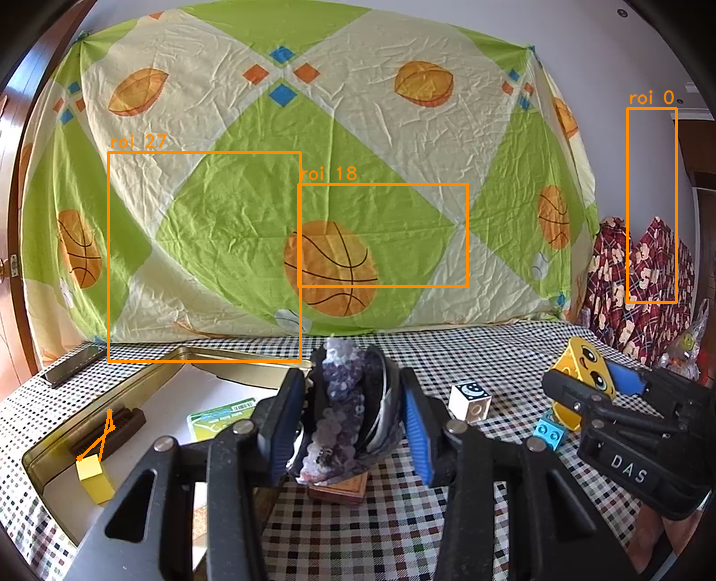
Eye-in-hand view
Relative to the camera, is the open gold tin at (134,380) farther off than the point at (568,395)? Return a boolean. True
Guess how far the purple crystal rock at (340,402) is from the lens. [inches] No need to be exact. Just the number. 4
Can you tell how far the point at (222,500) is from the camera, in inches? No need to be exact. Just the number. 2
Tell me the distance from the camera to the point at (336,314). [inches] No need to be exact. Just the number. 18
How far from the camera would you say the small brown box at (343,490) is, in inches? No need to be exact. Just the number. 6
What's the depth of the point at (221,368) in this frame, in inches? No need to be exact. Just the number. 13
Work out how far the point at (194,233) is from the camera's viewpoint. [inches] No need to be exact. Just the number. 15
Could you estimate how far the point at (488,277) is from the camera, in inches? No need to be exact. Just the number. 20
